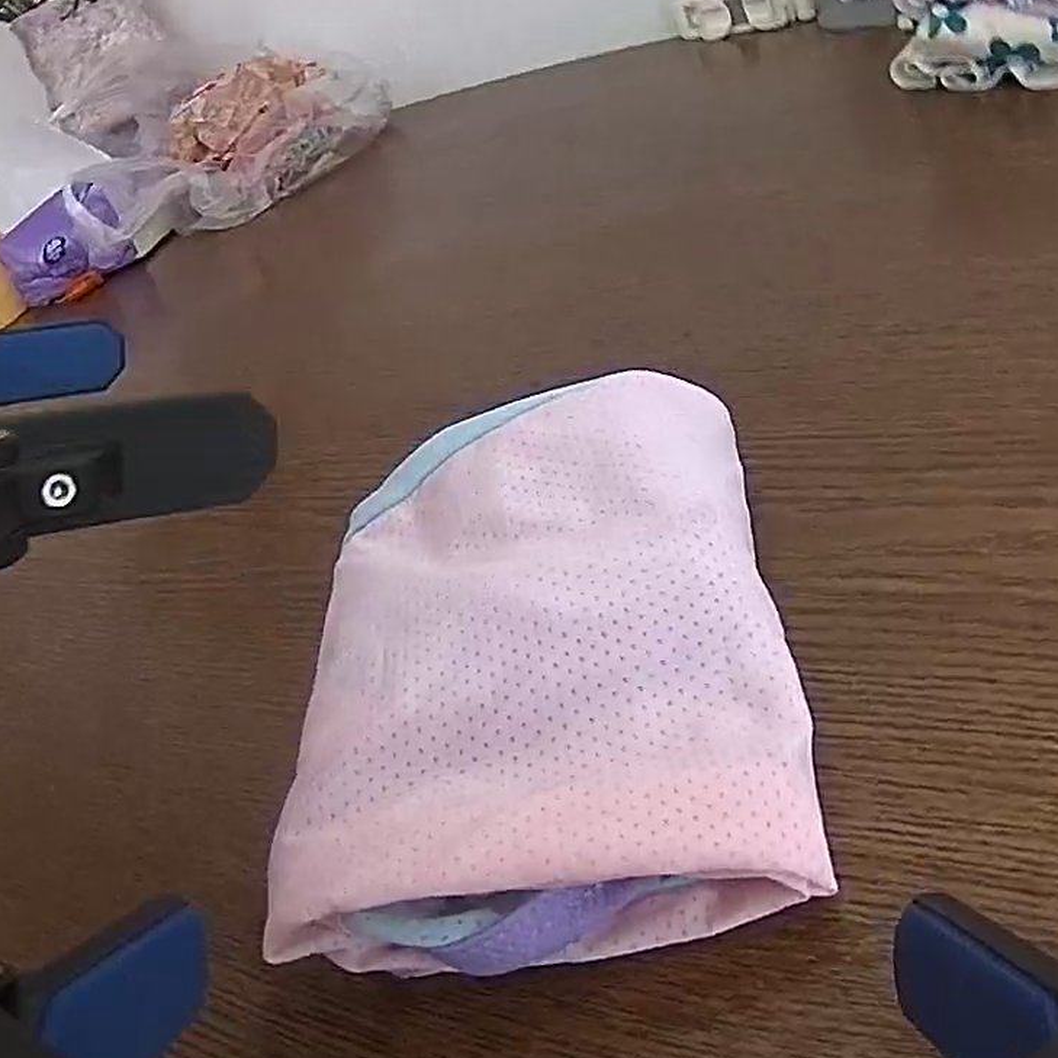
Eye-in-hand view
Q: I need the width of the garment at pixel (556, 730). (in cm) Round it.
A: It's about 10 cm across.
